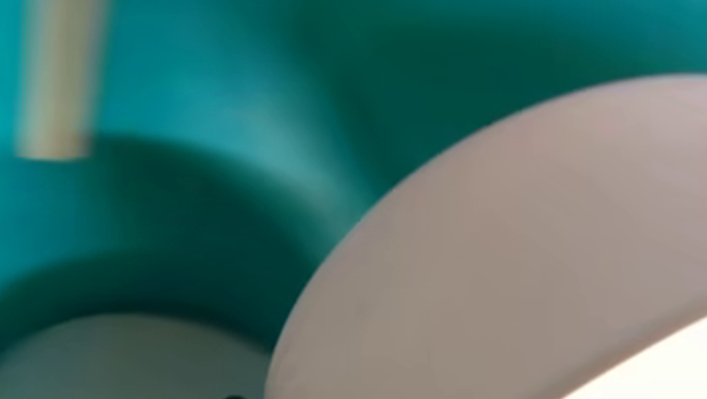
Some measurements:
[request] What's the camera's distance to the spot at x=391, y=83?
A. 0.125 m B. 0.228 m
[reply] A
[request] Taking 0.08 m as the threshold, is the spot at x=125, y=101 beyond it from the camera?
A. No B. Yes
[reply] B
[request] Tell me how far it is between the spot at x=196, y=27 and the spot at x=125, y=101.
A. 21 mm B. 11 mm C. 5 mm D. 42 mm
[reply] A
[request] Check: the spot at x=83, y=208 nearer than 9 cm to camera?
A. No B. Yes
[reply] A
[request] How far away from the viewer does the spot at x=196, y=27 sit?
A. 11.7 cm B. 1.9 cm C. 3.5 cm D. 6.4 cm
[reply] A
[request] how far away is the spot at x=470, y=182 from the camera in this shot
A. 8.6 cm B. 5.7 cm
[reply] A
